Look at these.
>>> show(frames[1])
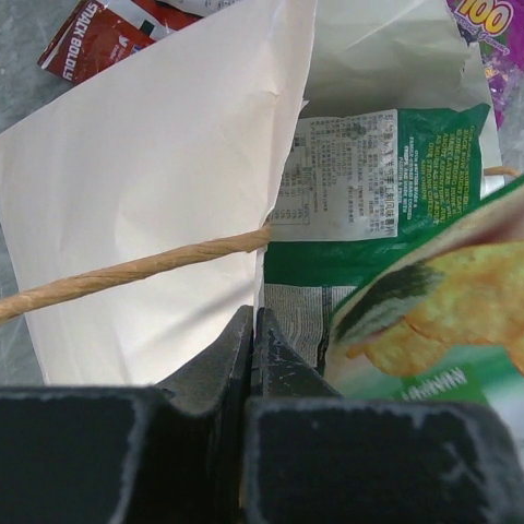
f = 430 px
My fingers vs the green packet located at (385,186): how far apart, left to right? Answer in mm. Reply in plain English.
The sideways correction needed to align the end effector with the green packet located at (385,186) is 63 millimeters right.
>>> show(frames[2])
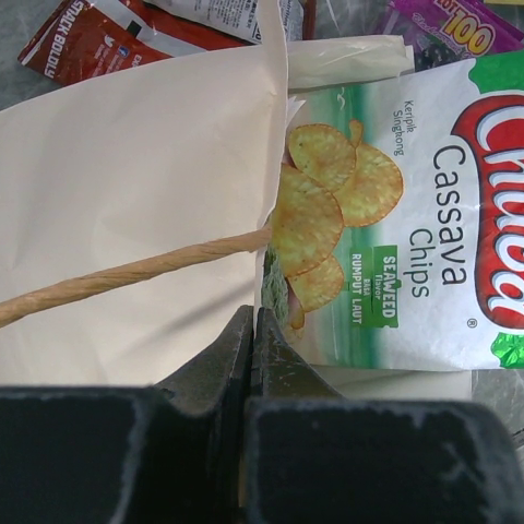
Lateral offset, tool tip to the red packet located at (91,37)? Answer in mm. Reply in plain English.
The arm's lateral step to align the jaws with the red packet located at (91,37) is 153 millimeters left.
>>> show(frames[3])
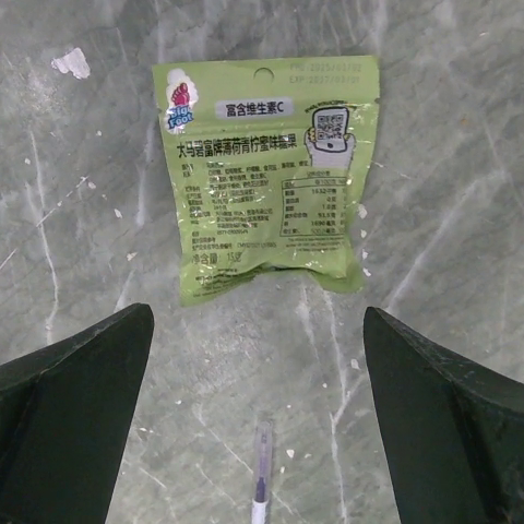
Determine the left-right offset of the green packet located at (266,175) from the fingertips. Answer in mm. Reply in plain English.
Seen from the wrist camera, the green packet located at (266,175) is offset from the fingertips by 5 millimeters left.
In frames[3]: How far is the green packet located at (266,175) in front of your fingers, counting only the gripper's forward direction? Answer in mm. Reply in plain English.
The axial distance from the jaws to the green packet located at (266,175) is 63 millimeters.
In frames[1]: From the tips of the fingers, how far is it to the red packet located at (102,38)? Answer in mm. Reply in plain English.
Distance from the fingertips to the red packet located at (102,38): 320 millimeters.
